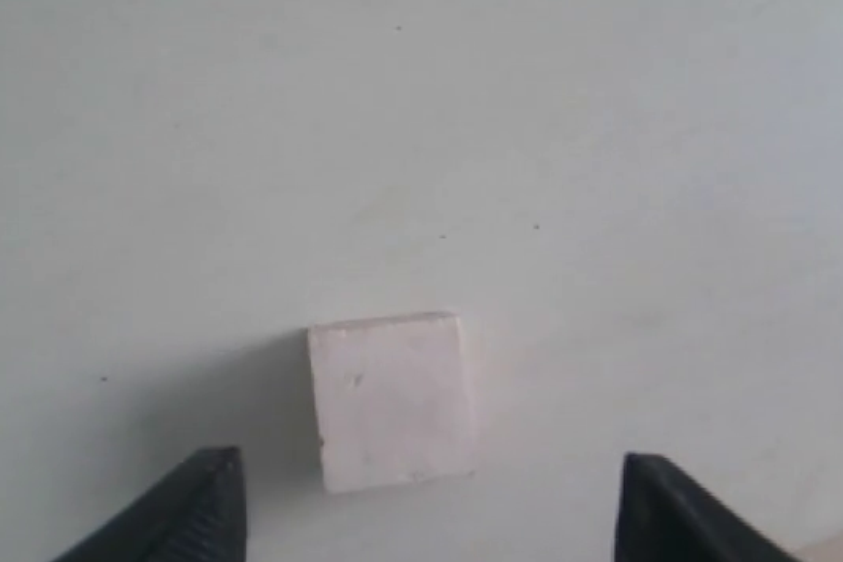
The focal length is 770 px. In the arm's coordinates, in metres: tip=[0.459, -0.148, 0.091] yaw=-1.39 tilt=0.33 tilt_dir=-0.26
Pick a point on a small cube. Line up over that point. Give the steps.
Small cube: pixel (395, 422)
Where the gripper would land: (395, 411)
Gap right in the picture ≈ -0.001 m
Gap up in the picture ≈ -0.003 m
Picture right, in the arm's axes = (cos(yaw), sin(yaw)) = (cos(-1.39), sin(-1.39)) = (0.180, -0.984)
Picture up, in the arm's axes = (-sin(yaw), cos(yaw)) = (0.984, 0.180)
Move = gap right × picture right + gap up × picture up = -0.001 × (0.180, -0.984) + (-0.003) × (0.984, 0.180) = (-0.003, 0.000) m
Goal = tip + move = (0.459, -0.148) + (-0.003, 0.000) = (0.456, -0.148) m
Length of the move = √((-0.003)² + 0.000²) = 0.003 m
Lined up already (within 0.02 m)? 0.003 < 0.02, so yes
